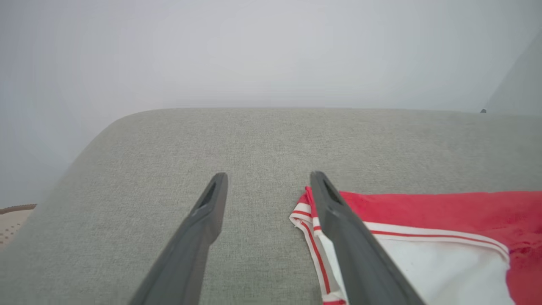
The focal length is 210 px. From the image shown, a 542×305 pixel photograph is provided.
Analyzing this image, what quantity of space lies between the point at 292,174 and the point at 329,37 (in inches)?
13.57

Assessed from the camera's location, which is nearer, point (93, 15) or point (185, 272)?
point (185, 272)

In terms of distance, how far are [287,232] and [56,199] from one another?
280 mm

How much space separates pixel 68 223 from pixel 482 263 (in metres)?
0.418

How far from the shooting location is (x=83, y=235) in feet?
0.686

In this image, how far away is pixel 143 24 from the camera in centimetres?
40.1

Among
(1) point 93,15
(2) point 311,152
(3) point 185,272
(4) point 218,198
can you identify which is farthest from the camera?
(1) point 93,15

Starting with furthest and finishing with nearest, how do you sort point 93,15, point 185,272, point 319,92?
1. point 319,92
2. point 93,15
3. point 185,272

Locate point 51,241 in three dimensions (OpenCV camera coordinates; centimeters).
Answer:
(-22.4, 9.9, 20.4)

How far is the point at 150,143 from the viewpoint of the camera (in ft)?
1.037

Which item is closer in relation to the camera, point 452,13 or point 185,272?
point 185,272

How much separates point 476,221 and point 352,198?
12.8 cm

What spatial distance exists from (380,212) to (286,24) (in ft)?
1.288

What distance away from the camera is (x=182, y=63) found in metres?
0.461

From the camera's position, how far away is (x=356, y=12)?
41.0 cm

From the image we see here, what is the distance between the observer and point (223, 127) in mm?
344

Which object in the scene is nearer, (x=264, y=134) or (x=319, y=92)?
(x=264, y=134)

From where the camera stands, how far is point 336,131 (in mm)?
325

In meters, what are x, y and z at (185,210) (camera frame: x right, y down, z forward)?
(-0.090, 0.071, 0.229)

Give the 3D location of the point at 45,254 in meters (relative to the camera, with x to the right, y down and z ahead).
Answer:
(-0.221, 0.108, 0.194)

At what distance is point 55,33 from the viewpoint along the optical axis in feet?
1.229

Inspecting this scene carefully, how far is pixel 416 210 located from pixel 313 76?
0.376m

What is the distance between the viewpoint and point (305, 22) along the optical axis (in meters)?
0.425
